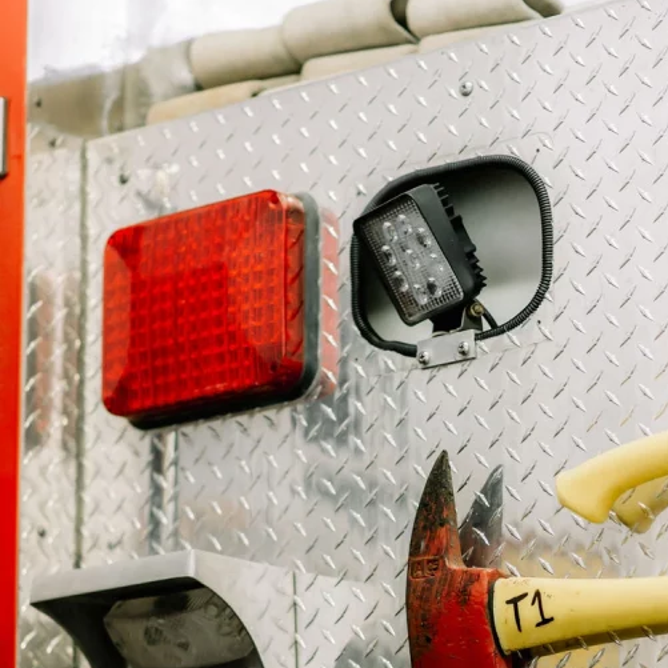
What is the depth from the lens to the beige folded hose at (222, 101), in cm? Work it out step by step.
Edge pixels: (147, 115), (300, 77)
Physical size parallel to the image plane ≈ 27.2 cm
Apparent size = sqrt((300 - 147)^2 + (115 - 77)^2) = 158 px
Focal length ≈ 1830 px
Depth = focal length * physical size / apparent size = 1830 * 27.2 / 158 = 315.0 cm
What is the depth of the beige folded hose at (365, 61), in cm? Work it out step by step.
Edge pixels: (300, 72), (417, 46)
Physical size parallel to the image plane ≈ 19.9 cm
Apparent size = sqrt((417 - 300)^2 + (72 - 46)^2) = 120 px
Depth = focal length * physical size / apparent size = 1830 * 19.9 / 120 = 303.5 cm
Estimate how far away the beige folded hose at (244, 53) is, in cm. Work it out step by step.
Edge pixels: (189, 65), (287, 49)
Physical size parallel to the image plane ≈ 17.3 cm
Apparent size = sqrt((287 - 189)^2 + (65 - 49)^2) = 99 px
Depth = focal length * physical size / apparent size = 1830 * 17.3 / 99 = 319.8 cm
